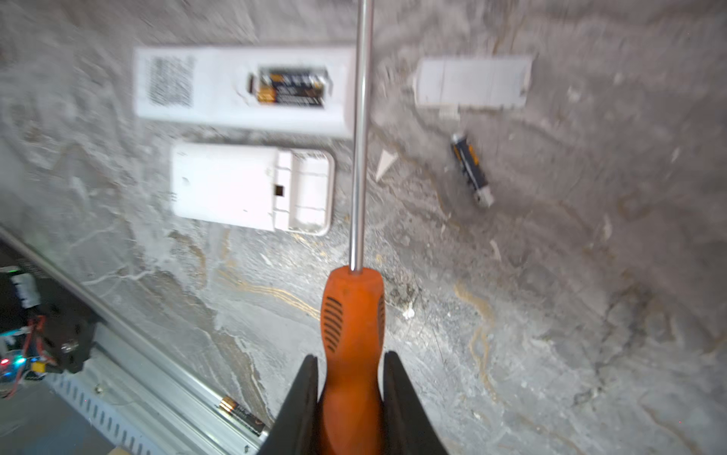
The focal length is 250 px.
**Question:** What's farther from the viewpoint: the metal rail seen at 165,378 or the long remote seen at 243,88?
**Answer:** The metal rail

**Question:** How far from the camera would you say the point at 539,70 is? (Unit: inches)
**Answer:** 5.4 in

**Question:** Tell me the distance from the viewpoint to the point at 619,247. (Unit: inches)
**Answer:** 5.4 in

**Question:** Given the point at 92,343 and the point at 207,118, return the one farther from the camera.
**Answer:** The point at 92,343

